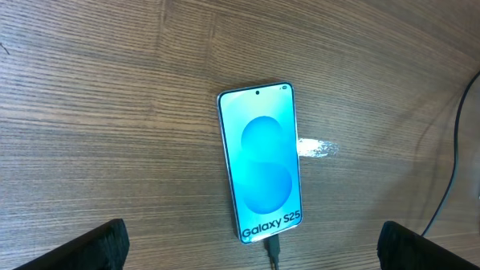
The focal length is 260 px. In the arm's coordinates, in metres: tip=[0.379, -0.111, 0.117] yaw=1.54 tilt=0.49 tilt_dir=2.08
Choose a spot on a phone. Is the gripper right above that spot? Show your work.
Phone: at (255, 108)
Spot straight below the gripper: (188, 151)
Offset right in the image ≈ 0.056 m
Offset up in the image ≈ 0.035 m
Image right, in the arm's axes = (cos(yaw), sin(yaw)) = (cos(1.54), sin(1.54)) = (0.031, 1.000)
Image up, in the arm's axes = (-sin(yaw), cos(yaw)) = (-1.000, 0.031)
Move = offset right · image right + offset up · image up = 0.056 · (0.031, 1.000) + 0.035 · (-1.000, 0.031) = (-0.033, 0.057) m
Goal = tip + move = (0.379, -0.111) + (-0.033, 0.057) = (0.346, -0.054) m
Length of the move = √((-0.033)² + 0.057²) = 0.066 m
Lined up (within 0.02 m)? 0.066 ≥ 0.02, so no
